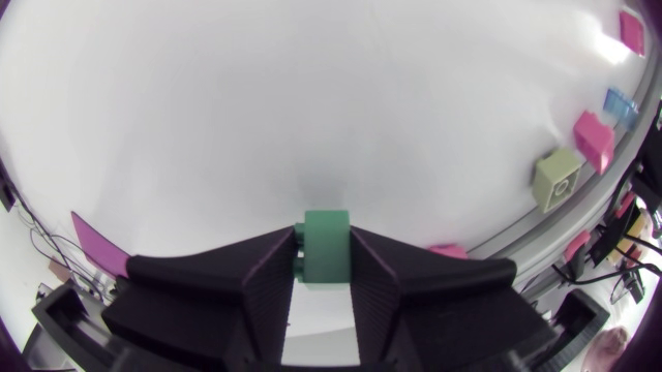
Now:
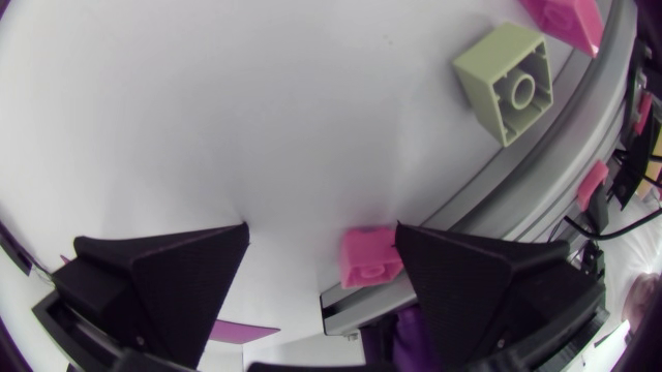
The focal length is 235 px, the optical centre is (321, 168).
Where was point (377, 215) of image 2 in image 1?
[449, 240]
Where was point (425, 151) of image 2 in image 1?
[496, 205]
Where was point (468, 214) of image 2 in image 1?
[500, 250]
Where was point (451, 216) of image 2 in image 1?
[487, 250]
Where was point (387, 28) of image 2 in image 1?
[519, 136]
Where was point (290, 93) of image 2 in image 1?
[464, 156]
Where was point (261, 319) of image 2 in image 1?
hidden
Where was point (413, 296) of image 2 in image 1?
hidden
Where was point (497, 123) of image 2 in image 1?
[544, 202]
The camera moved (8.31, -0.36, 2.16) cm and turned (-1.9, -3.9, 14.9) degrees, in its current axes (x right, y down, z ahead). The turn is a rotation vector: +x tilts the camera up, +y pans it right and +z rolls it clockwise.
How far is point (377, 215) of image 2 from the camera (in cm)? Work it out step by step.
In image 1: (449, 240)
Lens distortion: too large to triangulate
Estimated depth ≈ 12.0 cm
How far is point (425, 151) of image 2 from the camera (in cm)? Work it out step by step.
In image 1: (496, 205)
Lens distortion: too large to triangulate
Estimated depth ≈ 9.5 cm
